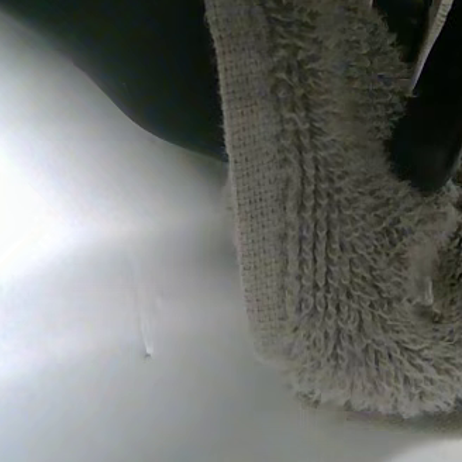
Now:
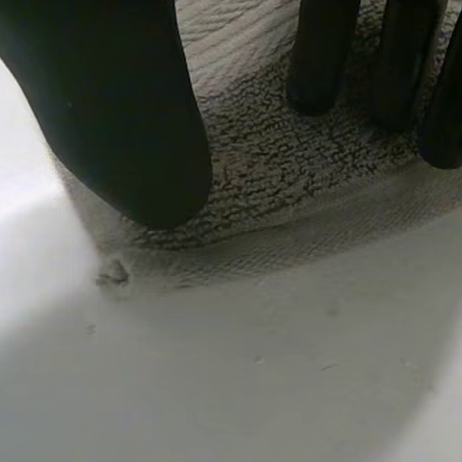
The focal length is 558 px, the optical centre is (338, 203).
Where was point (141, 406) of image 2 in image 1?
out of view
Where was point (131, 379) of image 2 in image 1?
out of view
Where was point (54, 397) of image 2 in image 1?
out of view
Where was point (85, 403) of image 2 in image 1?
out of view
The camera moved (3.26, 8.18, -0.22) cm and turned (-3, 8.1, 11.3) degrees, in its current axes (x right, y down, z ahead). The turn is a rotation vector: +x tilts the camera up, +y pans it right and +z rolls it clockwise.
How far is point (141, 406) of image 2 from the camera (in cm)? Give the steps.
Same point in image 1: out of view, so can't triangulate
Estimated depth ≈ 18.8 cm
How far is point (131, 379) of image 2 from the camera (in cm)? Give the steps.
Same point in image 1: out of view, so can't triangulate
Estimated depth ≈ 19.2 cm
